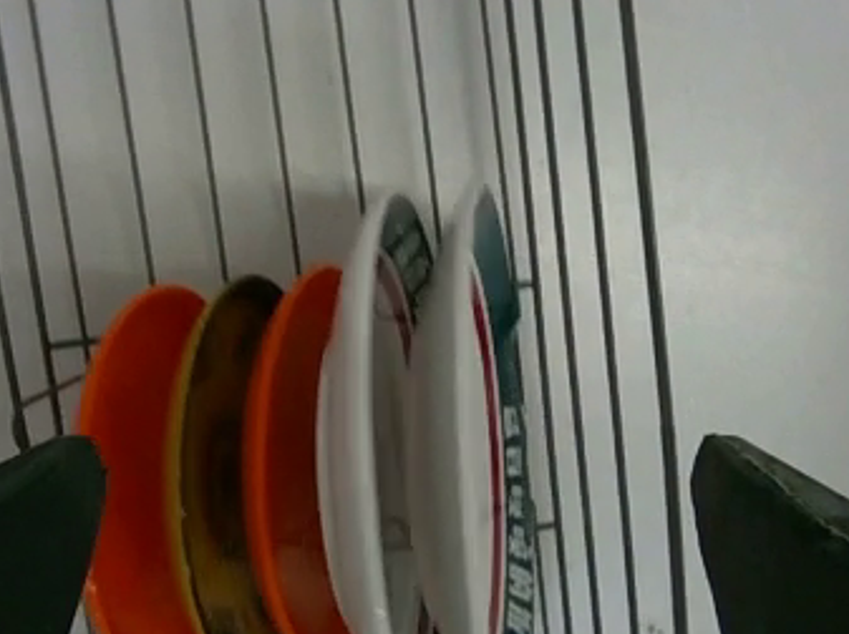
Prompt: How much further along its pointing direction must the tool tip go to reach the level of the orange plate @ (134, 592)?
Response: 5.1 cm.

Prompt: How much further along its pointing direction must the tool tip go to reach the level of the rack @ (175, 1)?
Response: 29.0 cm.

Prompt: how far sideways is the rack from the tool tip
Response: 10.0 cm left.

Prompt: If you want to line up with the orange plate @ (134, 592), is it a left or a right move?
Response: Left.

